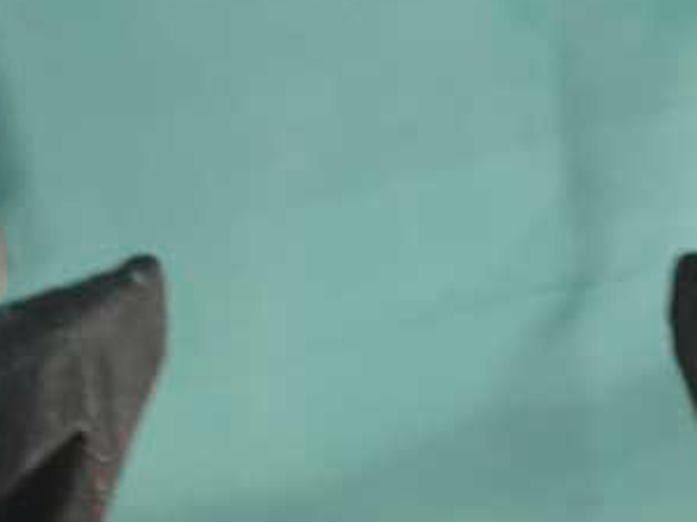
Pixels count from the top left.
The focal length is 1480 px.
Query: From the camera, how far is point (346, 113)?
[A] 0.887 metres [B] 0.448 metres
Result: B
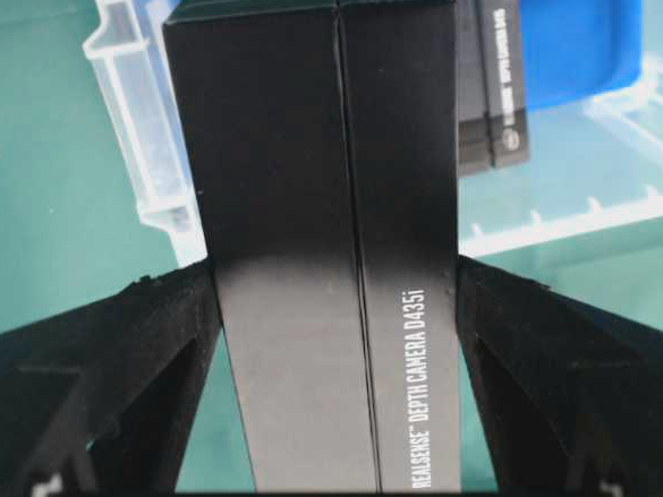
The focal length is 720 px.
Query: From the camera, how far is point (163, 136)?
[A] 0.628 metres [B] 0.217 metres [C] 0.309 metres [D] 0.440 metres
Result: C
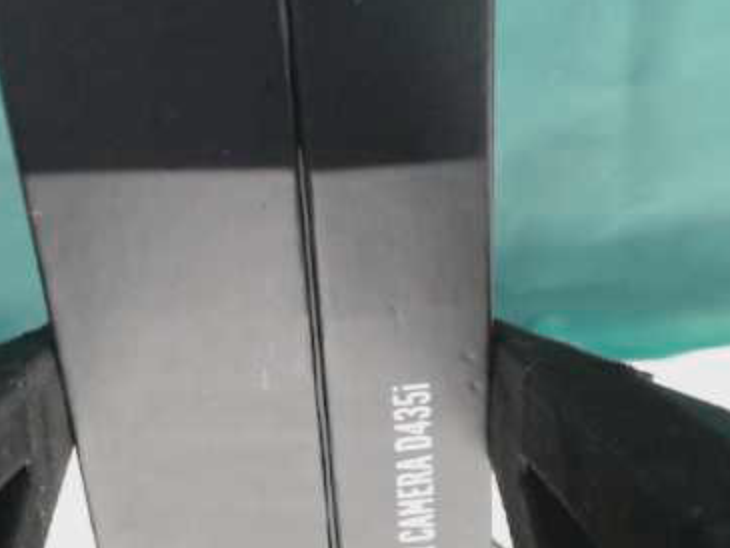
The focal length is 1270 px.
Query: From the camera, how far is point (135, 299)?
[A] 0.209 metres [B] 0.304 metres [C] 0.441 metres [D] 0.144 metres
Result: D
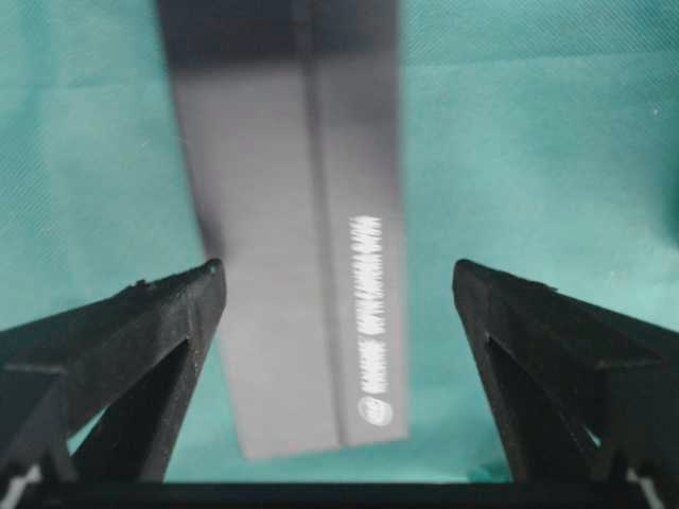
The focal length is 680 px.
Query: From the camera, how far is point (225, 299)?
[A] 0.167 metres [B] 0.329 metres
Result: A
